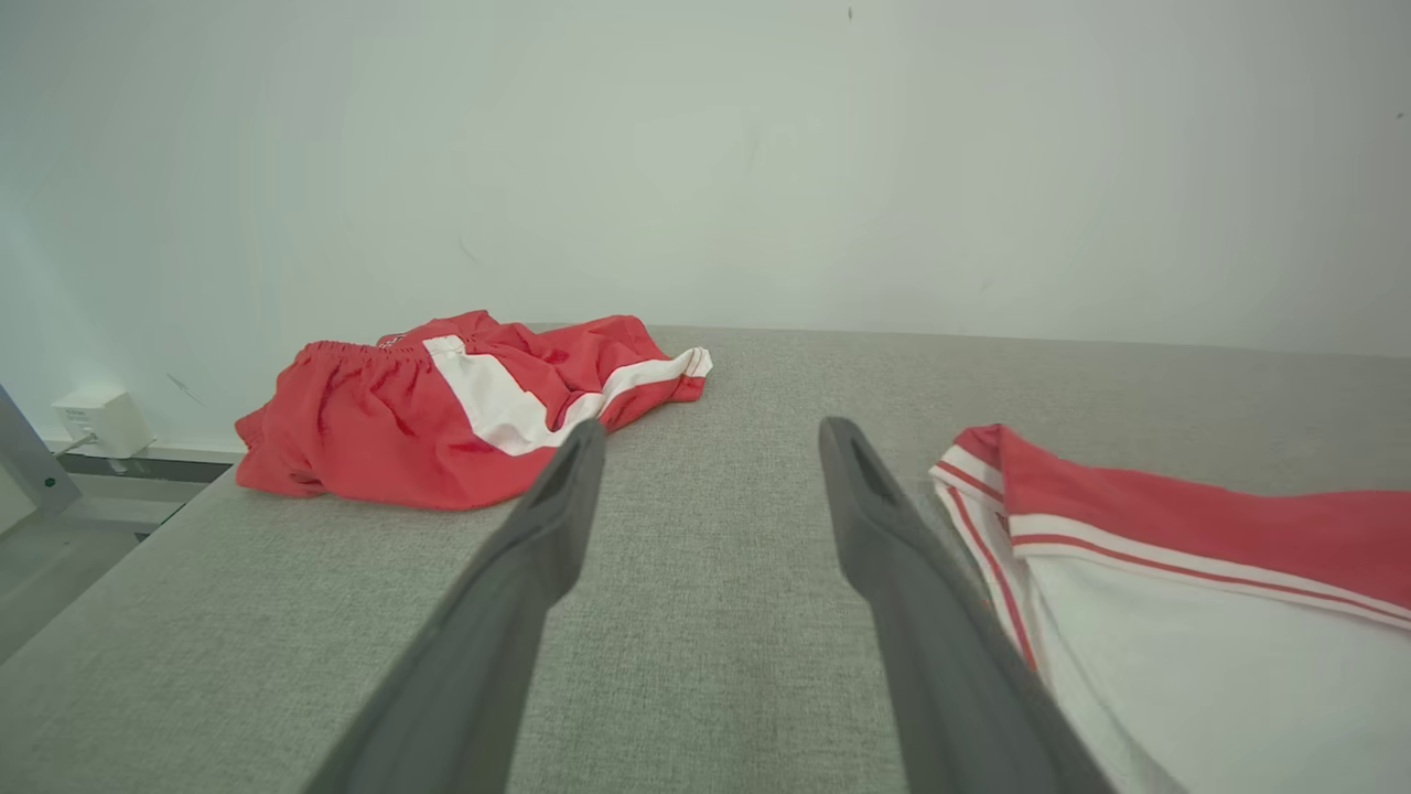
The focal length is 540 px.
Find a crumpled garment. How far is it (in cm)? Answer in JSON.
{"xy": [442, 409], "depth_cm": 30.1}
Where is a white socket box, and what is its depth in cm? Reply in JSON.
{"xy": [100, 420], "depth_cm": 70.0}
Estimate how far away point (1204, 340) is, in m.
0.602
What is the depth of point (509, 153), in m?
0.553
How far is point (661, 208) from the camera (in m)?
0.569
